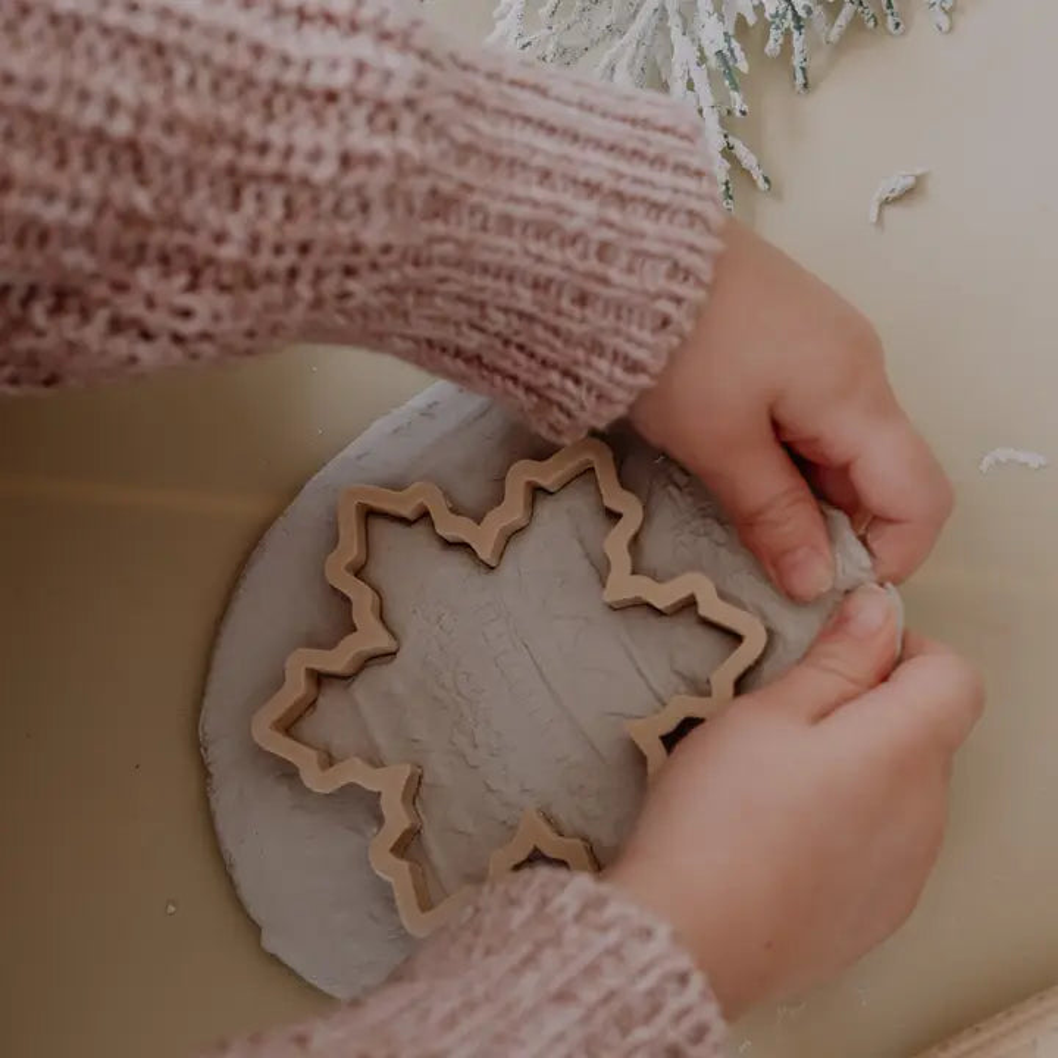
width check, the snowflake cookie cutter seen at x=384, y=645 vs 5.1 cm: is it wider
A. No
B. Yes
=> B.
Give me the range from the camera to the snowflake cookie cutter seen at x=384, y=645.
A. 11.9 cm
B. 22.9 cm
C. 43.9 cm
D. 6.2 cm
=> C.
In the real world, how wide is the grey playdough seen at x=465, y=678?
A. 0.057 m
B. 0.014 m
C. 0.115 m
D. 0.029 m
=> C.
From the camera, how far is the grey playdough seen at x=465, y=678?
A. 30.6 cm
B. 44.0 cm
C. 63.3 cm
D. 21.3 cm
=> B.
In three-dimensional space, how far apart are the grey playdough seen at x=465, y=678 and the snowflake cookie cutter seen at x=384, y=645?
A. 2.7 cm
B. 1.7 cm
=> B.
